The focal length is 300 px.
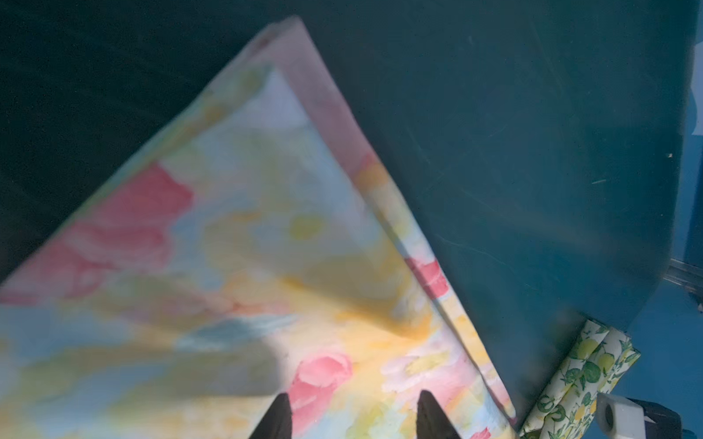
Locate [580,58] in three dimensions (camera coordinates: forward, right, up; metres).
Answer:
(0.145, 0.113, 0.074)

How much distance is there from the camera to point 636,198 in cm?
28.1

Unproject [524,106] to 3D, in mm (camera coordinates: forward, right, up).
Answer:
(134, 79, 48)

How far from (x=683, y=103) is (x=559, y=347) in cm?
24.6

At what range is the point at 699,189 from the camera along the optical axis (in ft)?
1.210

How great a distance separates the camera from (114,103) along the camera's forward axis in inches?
2.45

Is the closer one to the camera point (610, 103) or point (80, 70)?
point (80, 70)

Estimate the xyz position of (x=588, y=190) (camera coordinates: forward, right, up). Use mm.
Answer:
(208, 169, 19)

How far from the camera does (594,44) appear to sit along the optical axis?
0.147m

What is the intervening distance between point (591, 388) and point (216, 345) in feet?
1.442

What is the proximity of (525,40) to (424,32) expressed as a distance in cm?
5.5

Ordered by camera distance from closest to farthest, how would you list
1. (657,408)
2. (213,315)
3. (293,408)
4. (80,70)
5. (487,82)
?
1. (80,70)
2. (213,315)
3. (487,82)
4. (293,408)
5. (657,408)

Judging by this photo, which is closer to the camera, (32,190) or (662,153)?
(32,190)

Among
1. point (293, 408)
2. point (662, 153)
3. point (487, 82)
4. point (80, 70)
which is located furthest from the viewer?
point (662, 153)

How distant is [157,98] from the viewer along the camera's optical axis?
6.6 centimetres

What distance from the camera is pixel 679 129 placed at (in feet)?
0.898

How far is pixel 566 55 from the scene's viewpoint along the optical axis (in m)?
0.138

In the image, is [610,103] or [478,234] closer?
[478,234]

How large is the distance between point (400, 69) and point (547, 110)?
0.317 ft

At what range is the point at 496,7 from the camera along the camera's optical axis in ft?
0.347

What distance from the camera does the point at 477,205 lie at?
0.468 feet

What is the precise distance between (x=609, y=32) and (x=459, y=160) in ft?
0.364

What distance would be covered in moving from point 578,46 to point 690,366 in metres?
0.724
